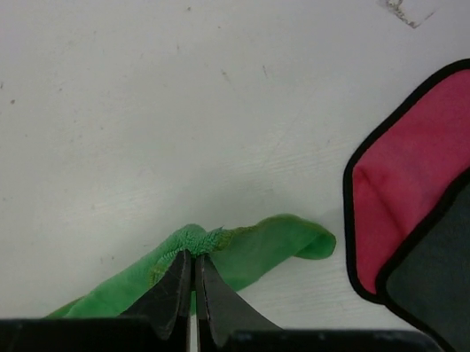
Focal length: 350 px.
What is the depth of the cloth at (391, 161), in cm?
30.5
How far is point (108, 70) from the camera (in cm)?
40.2
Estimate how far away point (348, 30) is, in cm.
33.4
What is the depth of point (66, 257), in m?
0.432
